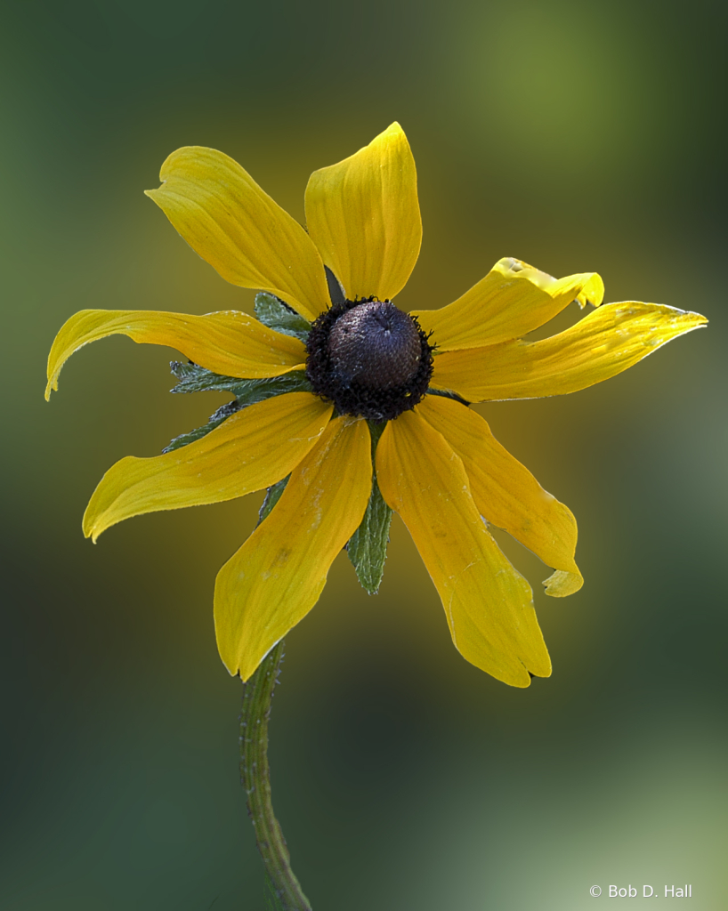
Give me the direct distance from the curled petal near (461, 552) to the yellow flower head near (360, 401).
2.2 cm
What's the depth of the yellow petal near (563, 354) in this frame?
16.1 cm
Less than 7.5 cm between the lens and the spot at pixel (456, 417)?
no
